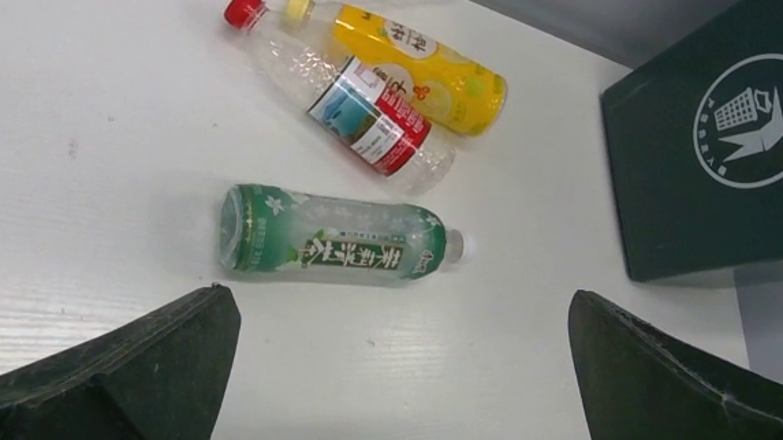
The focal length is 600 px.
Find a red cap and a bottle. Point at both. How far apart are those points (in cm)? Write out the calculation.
Red cap: at (243, 7), depth ~ 47.3 cm
Bottle: at (353, 103), depth ~ 49.1 cm
Gap across the image ~ 11.3 cm
Depth gap = 49.1 - 47.3 = 1.8 cm
Distance = sqrt(gap across the image**2 + depth gap**2) = sqrt(11.3**2 + 1.8**2) = 11.4 cm
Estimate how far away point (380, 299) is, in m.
0.522
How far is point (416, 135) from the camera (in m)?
0.509
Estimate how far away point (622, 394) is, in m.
0.111
